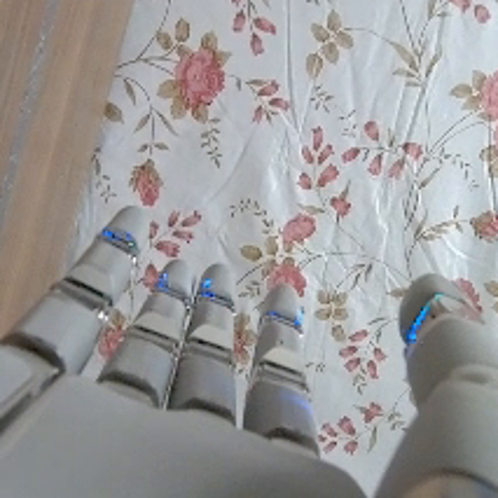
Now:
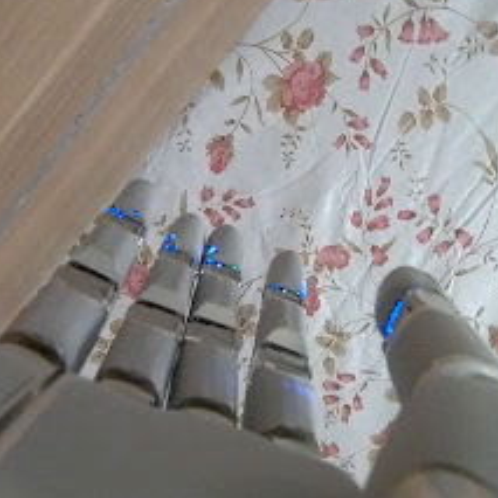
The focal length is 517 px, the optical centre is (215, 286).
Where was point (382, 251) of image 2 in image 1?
[342, 200]
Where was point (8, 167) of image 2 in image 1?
out of view
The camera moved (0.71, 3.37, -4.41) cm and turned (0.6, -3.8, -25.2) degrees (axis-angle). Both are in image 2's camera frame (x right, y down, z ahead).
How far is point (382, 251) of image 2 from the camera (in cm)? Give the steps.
In image 1: (342, 200)
Lens distortion: small, but non-square pixels can throw off triangulation
Depth ≈ 63.8 cm
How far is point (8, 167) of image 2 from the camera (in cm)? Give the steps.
In image 1: out of view, so can't triangulate
Depth ≈ 37.2 cm
